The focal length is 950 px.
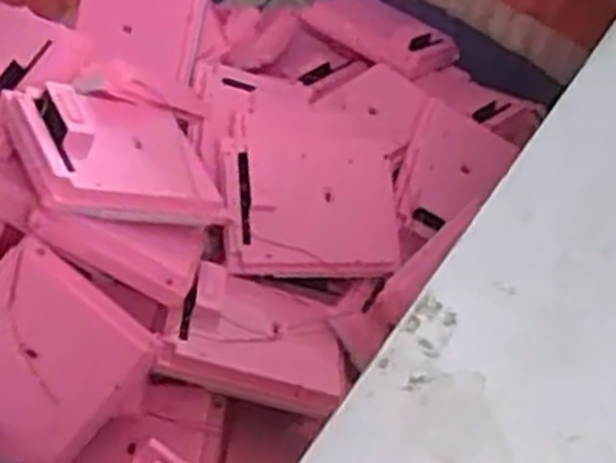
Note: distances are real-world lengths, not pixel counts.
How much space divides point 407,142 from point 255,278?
251mm

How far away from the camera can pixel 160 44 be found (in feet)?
3.137

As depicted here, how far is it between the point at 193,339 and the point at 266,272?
0.126 metres

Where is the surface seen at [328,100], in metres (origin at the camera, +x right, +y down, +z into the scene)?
(0.021, -0.135, 0.995)

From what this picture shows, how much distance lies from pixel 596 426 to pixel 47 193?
51.5cm

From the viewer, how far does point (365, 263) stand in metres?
0.847

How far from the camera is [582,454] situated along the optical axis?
11.59 inches

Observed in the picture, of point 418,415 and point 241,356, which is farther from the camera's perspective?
point 241,356

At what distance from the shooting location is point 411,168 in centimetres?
95.0

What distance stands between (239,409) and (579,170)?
0.459 metres

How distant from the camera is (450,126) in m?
0.963

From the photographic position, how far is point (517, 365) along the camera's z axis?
0.308 meters

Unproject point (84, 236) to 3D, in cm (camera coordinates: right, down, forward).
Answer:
(-16.9, 0.5, 72.3)

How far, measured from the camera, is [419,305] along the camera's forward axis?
0.318 meters

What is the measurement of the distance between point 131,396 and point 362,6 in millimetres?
616

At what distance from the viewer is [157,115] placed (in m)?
0.846

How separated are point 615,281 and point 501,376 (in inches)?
2.30

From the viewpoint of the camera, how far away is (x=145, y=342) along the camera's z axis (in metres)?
0.709

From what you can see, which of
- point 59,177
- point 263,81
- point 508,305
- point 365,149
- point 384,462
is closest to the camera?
point 384,462

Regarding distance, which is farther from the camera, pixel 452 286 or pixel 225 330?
pixel 225 330

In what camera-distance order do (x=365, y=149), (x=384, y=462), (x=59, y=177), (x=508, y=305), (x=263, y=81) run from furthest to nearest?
(x=263, y=81), (x=365, y=149), (x=59, y=177), (x=508, y=305), (x=384, y=462)

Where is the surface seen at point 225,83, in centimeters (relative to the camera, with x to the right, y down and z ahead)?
(-7.9, -14.1, 92.8)

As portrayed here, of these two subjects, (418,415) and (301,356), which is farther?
(301,356)
